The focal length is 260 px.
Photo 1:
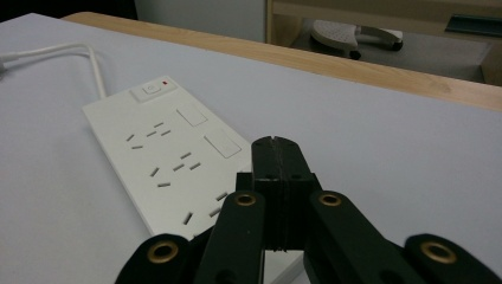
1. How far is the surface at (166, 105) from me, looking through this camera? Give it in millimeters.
The camera is separated from the surface at (166, 105) by 222mm.
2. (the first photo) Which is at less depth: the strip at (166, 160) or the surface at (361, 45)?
Of the strip at (166, 160) and the surface at (361, 45), the one in front from the camera's view is the strip at (166, 160).
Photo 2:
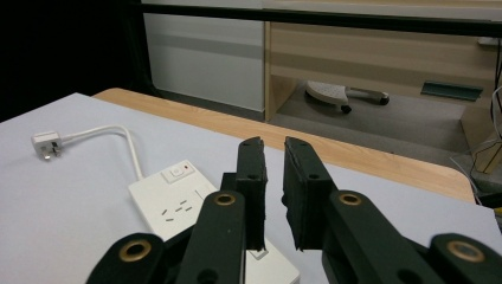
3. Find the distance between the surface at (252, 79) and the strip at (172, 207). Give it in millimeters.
The vector from the surface at (252, 79) to the strip at (172, 207) has a length of 1349mm.
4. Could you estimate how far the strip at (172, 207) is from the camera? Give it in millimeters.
The strip at (172, 207) appears at a camera distance of 289mm.
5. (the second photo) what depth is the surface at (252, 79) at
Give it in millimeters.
Looking through the camera, the surface at (252, 79) is about 1556mm away.
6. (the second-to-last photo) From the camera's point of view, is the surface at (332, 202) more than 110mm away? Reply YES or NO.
NO
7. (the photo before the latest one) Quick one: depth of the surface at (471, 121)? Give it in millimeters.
Along the camera's viewing axis, the surface at (471, 121) is 234mm out.
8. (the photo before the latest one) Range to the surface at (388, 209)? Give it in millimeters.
Along the camera's viewing axis, the surface at (388, 209) is 173mm out.
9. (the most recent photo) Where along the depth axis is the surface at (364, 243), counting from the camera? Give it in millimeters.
From the lens, the surface at (364, 243) is about 53mm away.
